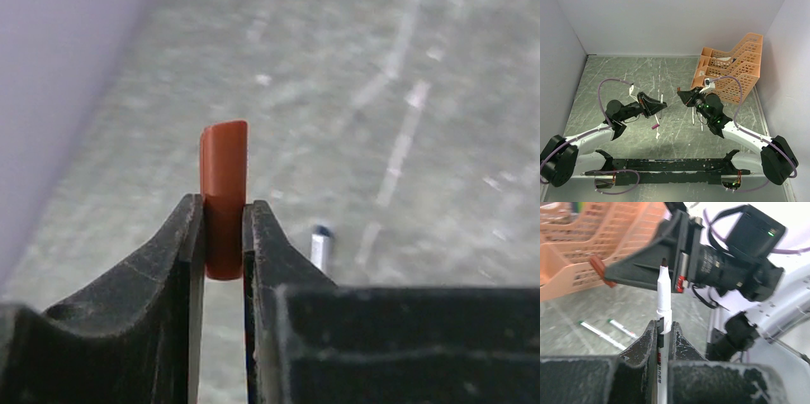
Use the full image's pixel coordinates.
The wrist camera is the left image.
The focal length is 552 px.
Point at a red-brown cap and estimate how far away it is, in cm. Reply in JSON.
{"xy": [223, 174], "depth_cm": 14.3}
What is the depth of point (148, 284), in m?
0.09
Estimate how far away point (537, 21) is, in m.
0.37
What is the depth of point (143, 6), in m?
0.83
